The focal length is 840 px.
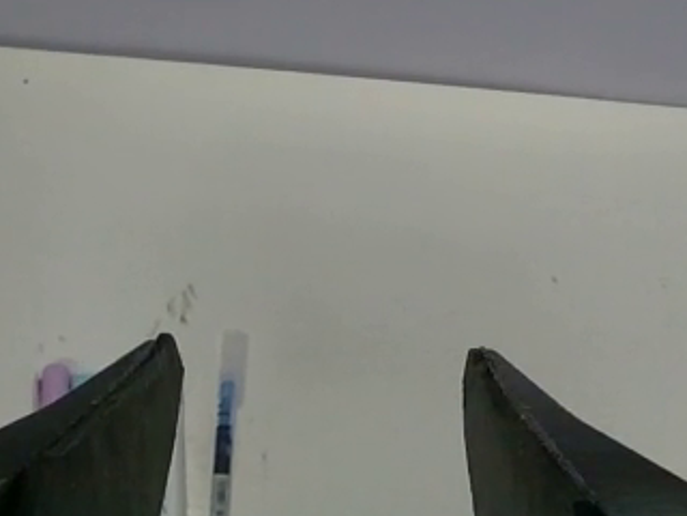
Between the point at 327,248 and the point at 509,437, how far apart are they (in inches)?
17.24

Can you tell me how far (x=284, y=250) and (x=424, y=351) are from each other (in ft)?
0.359

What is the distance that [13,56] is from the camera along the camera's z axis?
0.556 m

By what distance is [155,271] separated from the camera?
51.8 centimetres

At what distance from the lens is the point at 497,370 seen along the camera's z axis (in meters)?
0.134

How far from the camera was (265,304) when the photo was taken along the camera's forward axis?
523 millimetres

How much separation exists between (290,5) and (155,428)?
438 mm

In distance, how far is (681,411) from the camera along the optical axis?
548 mm

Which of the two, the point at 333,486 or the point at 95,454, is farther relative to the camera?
the point at 333,486

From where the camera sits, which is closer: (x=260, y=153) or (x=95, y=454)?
(x=95, y=454)

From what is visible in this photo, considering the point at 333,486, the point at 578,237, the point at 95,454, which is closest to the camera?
the point at 95,454

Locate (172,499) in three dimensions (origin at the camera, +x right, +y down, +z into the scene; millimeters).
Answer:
(-96, 135, 470)

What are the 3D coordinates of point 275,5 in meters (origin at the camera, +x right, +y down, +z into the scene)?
(-0.042, -0.158, 0.530)

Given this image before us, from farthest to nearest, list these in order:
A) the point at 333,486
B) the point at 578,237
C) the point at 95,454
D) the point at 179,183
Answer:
the point at 578,237
the point at 179,183
the point at 333,486
the point at 95,454

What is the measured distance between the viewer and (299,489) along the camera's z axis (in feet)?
1.594

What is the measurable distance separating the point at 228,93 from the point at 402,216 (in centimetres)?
14.5

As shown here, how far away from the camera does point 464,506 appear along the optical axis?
1.638 ft

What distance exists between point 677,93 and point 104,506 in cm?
61.1

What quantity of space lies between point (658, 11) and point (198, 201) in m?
0.321

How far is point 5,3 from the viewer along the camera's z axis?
20.68 inches

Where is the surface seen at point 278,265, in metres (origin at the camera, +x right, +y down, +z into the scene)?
(-0.041, 0.005, 0.535)

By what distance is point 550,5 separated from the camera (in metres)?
0.534

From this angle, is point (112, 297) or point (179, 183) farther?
point (179, 183)
